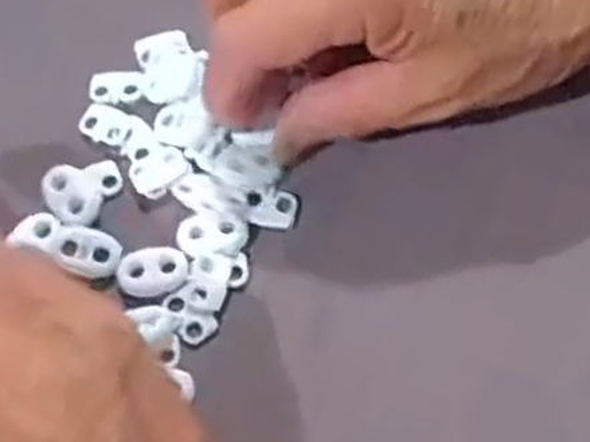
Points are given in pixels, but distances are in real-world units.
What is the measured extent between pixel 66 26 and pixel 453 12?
14.8 cm

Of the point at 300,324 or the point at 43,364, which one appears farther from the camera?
the point at 300,324

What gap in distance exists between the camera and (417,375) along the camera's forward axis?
28.2 cm

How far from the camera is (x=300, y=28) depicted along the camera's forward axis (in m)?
0.254

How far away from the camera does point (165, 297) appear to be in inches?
11.42

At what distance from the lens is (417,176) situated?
1.037 feet

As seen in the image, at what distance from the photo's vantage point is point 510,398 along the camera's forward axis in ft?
0.920

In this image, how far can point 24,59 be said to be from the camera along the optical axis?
1.071ft

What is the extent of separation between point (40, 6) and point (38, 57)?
21 millimetres

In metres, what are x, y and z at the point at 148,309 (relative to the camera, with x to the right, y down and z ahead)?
(-0.046, 0.028, 0.286)

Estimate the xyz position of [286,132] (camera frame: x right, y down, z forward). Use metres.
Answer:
(-0.002, -0.028, 0.289)

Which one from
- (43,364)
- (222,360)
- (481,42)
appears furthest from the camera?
(222,360)

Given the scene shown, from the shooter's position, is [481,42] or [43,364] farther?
[481,42]

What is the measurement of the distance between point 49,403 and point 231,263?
3.43 inches

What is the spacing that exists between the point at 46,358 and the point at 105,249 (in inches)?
2.93

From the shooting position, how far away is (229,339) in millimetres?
340

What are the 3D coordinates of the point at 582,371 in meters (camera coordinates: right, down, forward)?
(0.089, 0.047, 0.281)

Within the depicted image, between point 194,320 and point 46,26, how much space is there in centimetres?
12.3

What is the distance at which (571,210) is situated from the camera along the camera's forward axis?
0.318 meters

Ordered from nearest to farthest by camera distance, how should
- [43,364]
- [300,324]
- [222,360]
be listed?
[43,364], [300,324], [222,360]

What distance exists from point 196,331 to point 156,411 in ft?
0.180

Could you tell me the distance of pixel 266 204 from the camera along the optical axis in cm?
29.9

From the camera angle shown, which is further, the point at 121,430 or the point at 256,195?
the point at 256,195
